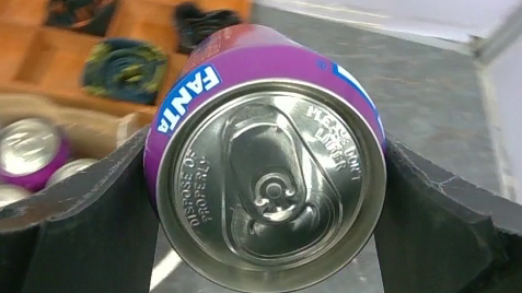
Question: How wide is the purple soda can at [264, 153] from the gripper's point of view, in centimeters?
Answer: 6.1 centimeters

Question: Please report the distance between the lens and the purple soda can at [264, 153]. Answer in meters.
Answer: 0.098 meters

